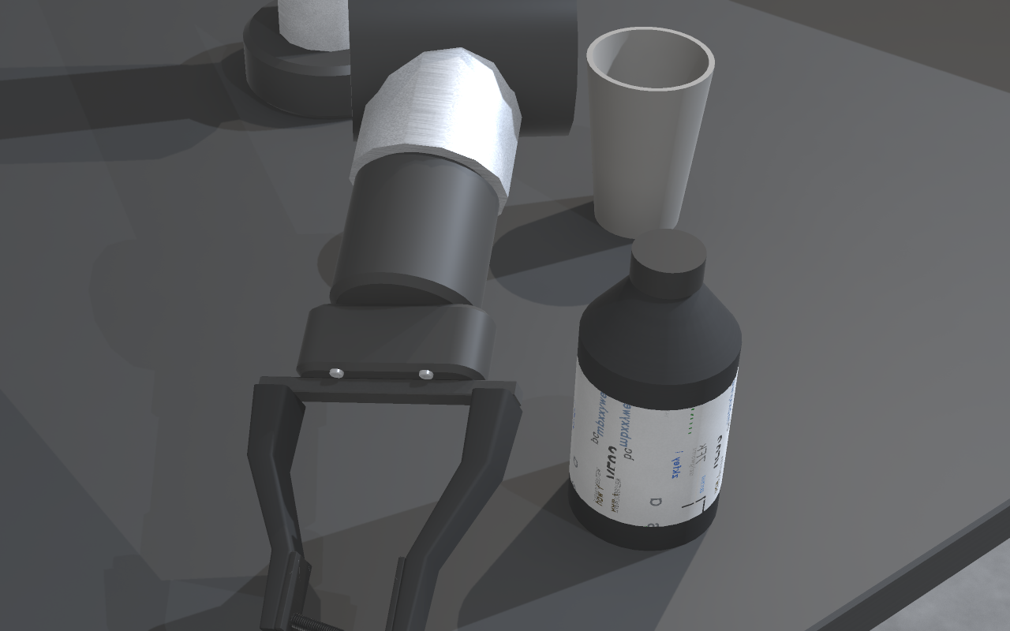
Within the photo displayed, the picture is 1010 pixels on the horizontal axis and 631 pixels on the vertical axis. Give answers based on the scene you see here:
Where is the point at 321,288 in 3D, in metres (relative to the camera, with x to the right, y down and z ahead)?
(-0.095, -0.014, 0.873)

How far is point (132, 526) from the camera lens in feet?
2.417

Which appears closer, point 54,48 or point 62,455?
point 62,455

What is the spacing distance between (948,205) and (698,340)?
0.327 meters

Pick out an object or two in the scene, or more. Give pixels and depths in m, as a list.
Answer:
- bottle (653, 399): 0.679 m

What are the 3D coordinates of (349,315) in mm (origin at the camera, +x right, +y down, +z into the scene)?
(-56, 0, 609)

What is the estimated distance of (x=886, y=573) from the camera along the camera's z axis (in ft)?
2.385

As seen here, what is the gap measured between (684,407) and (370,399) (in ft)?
0.471

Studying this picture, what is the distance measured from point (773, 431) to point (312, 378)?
10.70 inches

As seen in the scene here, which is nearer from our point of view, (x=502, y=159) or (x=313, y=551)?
(x=502, y=159)

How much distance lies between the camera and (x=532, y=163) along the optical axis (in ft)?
3.179

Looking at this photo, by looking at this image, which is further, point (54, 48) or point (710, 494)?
point (54, 48)

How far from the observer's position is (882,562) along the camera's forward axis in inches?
28.80

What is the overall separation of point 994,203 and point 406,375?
0.477m

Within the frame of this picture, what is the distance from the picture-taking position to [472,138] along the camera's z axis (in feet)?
2.040

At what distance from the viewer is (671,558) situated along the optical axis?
2.395 ft

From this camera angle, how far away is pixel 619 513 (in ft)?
2.372

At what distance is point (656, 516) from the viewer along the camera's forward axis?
2.362ft
